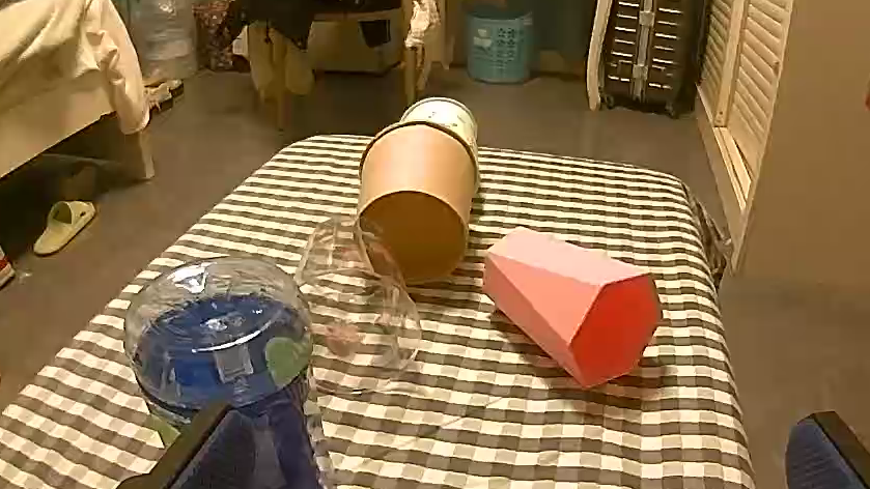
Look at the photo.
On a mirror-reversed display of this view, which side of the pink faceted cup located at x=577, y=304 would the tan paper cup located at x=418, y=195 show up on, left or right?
right
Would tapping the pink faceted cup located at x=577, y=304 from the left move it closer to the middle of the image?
no
